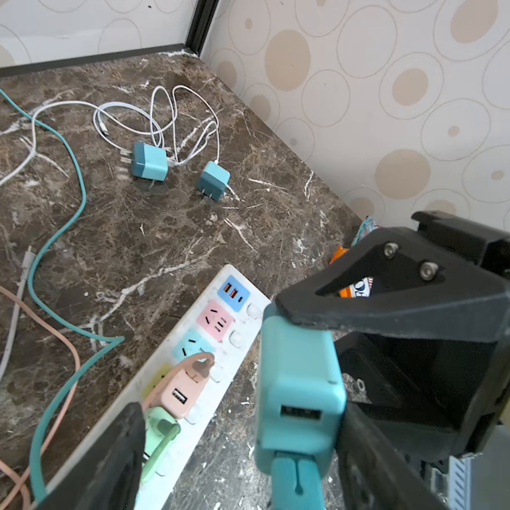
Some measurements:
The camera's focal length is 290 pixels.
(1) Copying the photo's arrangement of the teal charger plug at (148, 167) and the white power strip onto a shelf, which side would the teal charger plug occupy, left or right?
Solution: left
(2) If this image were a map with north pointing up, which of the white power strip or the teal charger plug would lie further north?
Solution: the teal charger plug
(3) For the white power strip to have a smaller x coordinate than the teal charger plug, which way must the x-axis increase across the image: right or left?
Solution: left
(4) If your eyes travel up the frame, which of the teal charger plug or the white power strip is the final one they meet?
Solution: the teal charger plug
